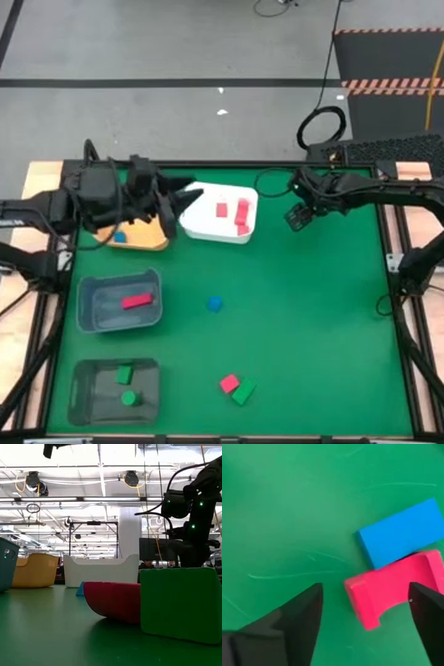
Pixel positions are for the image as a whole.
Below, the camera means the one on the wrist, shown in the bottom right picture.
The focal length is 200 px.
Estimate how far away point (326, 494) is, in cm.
14.3
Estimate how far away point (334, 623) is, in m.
0.141
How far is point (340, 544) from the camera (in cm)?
14.3
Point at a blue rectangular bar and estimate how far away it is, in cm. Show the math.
Position in the image: (401, 531)
Endpoints: (364, 551), (441, 516)
Span in the image = sqrt((441 - 364)^2 + (551 - 516)^2) = 85 px
Actual span: about 6.0 cm
Depth = focal length * actual span / span in the image = 200 * 6.0 / 85 = 14.1 cm
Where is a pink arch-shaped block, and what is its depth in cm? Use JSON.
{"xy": [397, 587], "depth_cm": 13.2}
